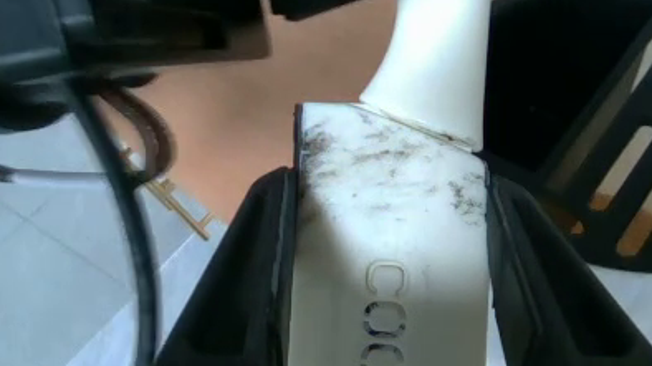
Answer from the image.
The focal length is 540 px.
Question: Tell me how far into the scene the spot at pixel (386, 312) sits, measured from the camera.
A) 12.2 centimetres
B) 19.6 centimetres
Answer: A

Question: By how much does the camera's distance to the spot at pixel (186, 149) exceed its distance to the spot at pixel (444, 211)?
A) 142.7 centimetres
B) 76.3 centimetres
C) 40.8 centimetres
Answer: C

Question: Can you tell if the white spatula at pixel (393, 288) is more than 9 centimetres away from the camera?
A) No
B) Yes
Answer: B

